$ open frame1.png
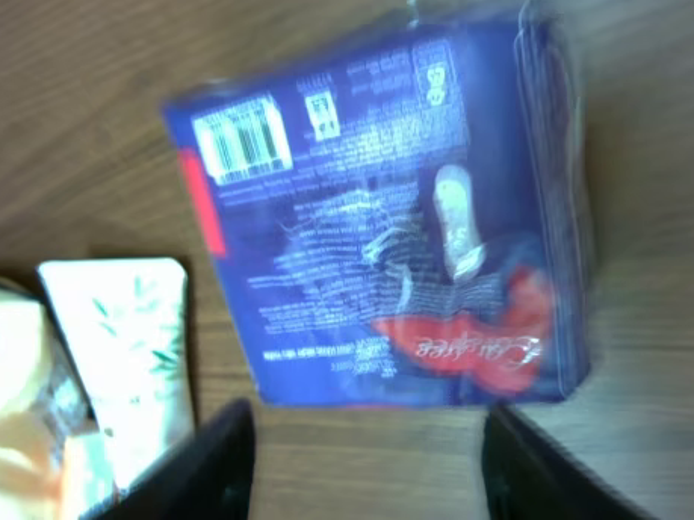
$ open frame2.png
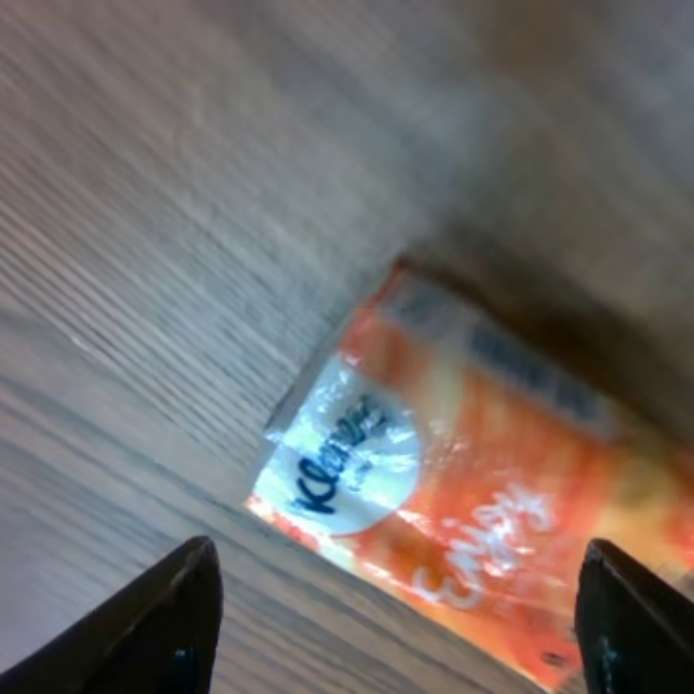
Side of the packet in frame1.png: left.
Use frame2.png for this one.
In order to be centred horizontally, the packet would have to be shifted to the left.
